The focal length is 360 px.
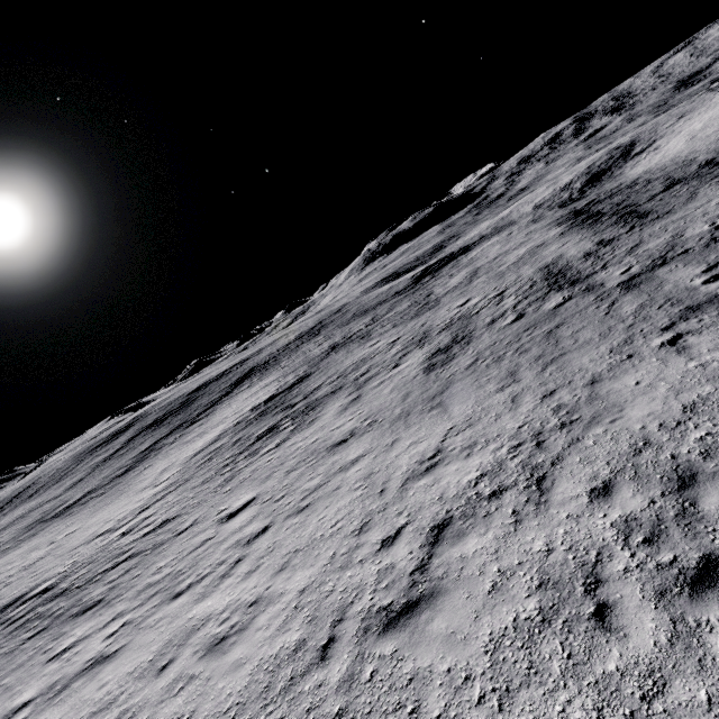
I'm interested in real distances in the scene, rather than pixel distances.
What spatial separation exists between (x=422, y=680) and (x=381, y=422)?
32.9 ft

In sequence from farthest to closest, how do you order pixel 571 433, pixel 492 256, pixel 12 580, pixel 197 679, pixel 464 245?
pixel 464 245, pixel 492 256, pixel 12 580, pixel 571 433, pixel 197 679

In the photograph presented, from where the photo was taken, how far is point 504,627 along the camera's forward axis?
4.80m

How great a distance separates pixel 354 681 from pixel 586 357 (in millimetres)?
10190

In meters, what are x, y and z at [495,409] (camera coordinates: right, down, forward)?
(4.10, 1.50, 10.80)

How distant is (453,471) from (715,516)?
15.7ft

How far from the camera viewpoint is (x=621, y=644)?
13.1ft

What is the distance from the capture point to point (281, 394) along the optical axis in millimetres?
31203

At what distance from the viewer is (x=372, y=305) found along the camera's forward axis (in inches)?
1924

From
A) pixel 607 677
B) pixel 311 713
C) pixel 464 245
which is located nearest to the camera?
pixel 607 677

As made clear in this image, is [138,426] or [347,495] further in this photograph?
[138,426]

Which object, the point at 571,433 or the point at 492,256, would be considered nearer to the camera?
the point at 571,433

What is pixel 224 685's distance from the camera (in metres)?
6.17

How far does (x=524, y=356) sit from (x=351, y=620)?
34.5 feet

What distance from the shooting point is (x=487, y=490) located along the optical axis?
762cm

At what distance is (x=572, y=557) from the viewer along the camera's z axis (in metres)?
5.28

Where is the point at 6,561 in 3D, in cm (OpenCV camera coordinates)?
(-2690, 1536, 2738)

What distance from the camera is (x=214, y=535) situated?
12633mm

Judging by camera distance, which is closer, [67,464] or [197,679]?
[197,679]

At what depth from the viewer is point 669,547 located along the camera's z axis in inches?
187

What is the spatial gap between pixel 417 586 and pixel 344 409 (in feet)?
42.4

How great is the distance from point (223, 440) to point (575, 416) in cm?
2485

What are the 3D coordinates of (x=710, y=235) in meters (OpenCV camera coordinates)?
(14.08, -4.98, 14.42)
